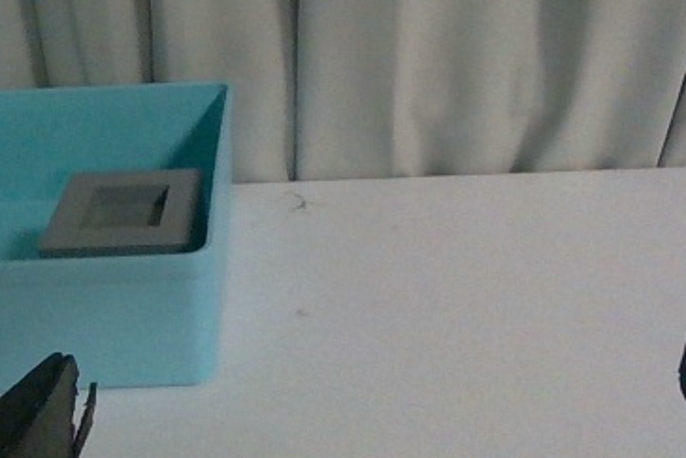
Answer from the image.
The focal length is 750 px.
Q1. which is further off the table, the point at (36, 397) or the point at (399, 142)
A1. the point at (36, 397)

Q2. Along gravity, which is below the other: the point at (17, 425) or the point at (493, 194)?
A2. the point at (493, 194)

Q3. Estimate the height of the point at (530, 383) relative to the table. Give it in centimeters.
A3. 0.0 cm

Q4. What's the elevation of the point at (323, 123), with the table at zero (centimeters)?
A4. 5.9 cm

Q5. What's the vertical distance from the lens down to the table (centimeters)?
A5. 33.6 cm

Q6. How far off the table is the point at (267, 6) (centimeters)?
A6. 15.9 cm

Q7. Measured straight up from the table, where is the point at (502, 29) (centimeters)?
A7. 13.3 cm

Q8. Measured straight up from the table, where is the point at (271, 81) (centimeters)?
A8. 9.6 cm

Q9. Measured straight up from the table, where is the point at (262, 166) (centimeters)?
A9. 1.7 cm

